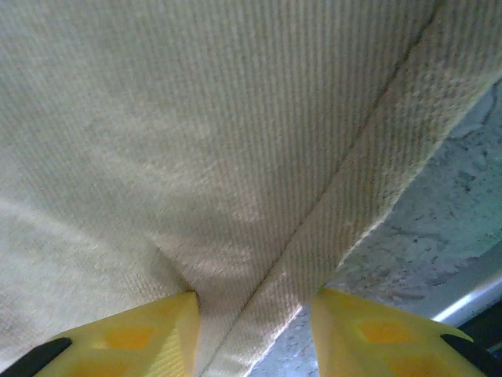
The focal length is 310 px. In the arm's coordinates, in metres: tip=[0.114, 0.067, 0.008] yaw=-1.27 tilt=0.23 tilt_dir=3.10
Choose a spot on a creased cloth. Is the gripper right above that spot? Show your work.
Creased cloth: pixel (213, 147)
Where the gripper would land: (255, 304)
Offset right in the image ≈ -0.008 m
Offset up in the image ≈ 0.053 m
Image right, in the arm's axes = (cos(yaw), sin(yaw)) = (cos(-1.27), sin(-1.27)) = (0.296, -0.955)
Image up, in the arm's axes = (-sin(yaw), cos(yaw)) = (0.955, 0.296)
Move = offset right × image right + offset up × image up = -0.008 × (0.296, -0.955) + 0.053 × (0.955, 0.296) = (0.048, 0.023) m
Target = tip + move = (0.114, 0.067) + (0.048, 0.023) = (0.162, 0.090) m
Length of the move = √(0.048² + 0.023²) = 0.053 m
Lined up (within 0.02 m)? 0.053 ≥ 0.02, so no
